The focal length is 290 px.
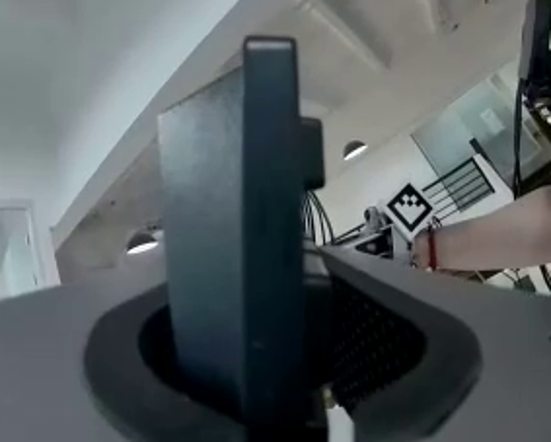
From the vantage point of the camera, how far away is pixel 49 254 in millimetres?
2309

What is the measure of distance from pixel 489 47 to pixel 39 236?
811.0 centimetres

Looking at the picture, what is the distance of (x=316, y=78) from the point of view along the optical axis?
4908 millimetres

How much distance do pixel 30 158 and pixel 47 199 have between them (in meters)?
0.455

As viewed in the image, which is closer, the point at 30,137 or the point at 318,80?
the point at 30,137

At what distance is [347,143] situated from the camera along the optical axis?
6.749 meters

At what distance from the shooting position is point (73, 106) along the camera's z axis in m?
2.165

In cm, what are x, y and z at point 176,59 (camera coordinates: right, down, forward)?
(-49.4, -75.2, 123.3)

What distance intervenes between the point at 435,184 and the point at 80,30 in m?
7.174

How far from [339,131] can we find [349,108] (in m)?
0.605

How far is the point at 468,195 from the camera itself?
6201 millimetres

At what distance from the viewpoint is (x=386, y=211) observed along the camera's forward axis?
408 mm

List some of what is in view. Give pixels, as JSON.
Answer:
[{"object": "keyboard", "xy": [236, 236]}]

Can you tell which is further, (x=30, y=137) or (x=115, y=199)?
(x=115, y=199)

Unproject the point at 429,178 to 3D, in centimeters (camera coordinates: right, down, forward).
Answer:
(354.8, -80.7, 646.5)

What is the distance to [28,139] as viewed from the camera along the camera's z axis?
2389mm

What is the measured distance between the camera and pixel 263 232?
3.20 inches

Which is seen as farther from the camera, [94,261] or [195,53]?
[94,261]
